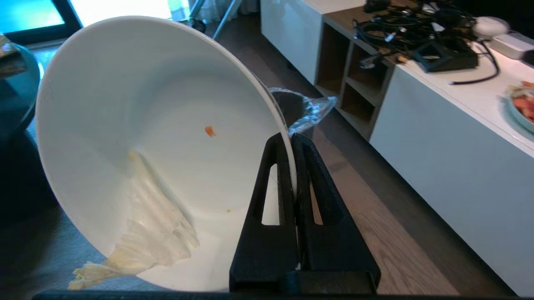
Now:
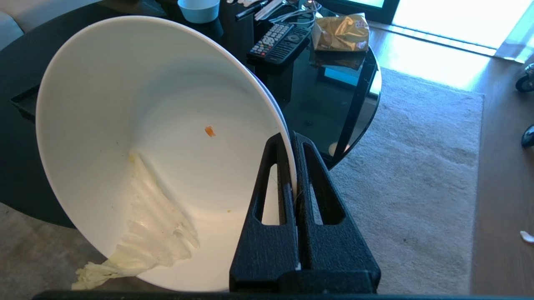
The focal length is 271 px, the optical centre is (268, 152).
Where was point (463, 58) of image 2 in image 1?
hidden
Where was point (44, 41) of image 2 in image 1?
out of view
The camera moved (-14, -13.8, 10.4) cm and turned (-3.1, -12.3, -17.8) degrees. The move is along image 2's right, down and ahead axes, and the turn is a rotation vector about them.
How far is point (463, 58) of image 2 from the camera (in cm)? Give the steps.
Match in image 1: hidden, so can't triangulate
Depth by eye: about 143.3 cm
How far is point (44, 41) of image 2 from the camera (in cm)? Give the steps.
Match in image 1: out of view, so can't triangulate
Depth by eye: about 69.8 cm
